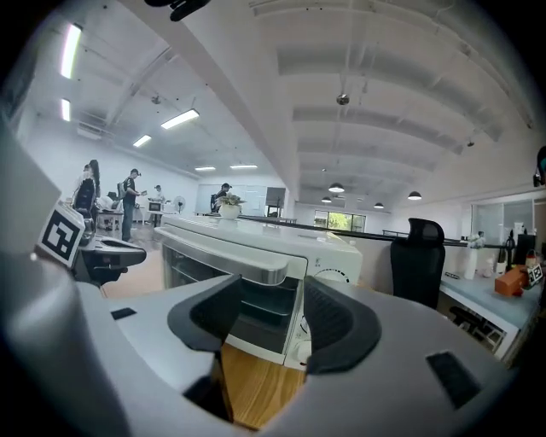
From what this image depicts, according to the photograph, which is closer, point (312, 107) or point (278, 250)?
point (278, 250)

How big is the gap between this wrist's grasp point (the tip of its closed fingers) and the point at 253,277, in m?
0.038

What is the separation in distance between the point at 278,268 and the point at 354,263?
96 millimetres

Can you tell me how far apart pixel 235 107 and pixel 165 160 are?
5801mm

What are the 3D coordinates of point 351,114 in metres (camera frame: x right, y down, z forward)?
(1.865, -2.419, 2.349)

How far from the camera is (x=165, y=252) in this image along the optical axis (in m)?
0.259

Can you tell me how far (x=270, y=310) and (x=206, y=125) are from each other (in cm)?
455.0

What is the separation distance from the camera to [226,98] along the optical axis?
969 mm

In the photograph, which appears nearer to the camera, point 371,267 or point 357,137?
point 371,267

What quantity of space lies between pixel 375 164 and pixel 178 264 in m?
5.704

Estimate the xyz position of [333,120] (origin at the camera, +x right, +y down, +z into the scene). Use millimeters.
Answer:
(1514, -2401, 2666)

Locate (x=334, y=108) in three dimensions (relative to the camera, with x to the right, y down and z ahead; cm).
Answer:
(144.8, -251.4, 235.4)

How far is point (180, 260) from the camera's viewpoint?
0.901 feet

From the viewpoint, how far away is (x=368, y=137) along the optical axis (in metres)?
2.839

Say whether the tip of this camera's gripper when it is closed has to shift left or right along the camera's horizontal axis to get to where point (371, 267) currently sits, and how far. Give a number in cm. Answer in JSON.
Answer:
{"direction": "right", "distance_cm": 62.1}

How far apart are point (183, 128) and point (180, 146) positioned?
1272 mm

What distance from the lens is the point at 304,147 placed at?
13.127 ft

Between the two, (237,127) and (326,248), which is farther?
(237,127)

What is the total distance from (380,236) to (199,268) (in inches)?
37.09

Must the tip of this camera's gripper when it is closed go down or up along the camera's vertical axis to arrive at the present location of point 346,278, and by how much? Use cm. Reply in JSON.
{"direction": "down", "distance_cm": 2.7}

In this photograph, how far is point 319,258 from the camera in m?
0.154

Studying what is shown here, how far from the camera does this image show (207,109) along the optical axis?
2.548 m

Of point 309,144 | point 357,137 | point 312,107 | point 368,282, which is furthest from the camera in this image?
point 309,144

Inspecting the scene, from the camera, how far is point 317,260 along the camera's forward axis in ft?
0.508

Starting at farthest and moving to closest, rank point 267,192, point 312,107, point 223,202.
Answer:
point 267,192
point 312,107
point 223,202

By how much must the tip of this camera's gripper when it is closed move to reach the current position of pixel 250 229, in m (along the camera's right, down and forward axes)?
(-0.037, -0.027, 0.135)

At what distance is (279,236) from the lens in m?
0.193
